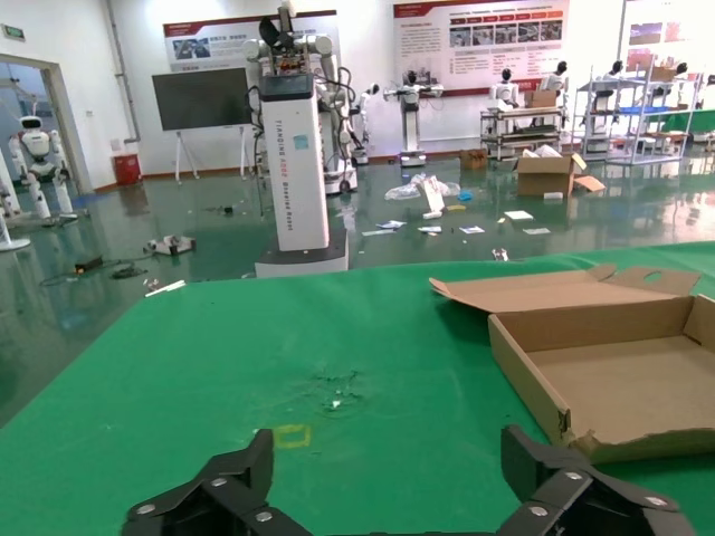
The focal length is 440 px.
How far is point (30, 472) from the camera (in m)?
0.406
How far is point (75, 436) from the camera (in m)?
0.450
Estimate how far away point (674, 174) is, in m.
4.666
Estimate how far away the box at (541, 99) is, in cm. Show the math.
Actual span ~ 36.8 cm
Edge pixels: (525, 99), (555, 99)
Span in the image = 555 - 525 = 30 px
Distance from the camera = focal length * actual span / span in the image = 440 * 36.8 / 30 = 539.7 cm
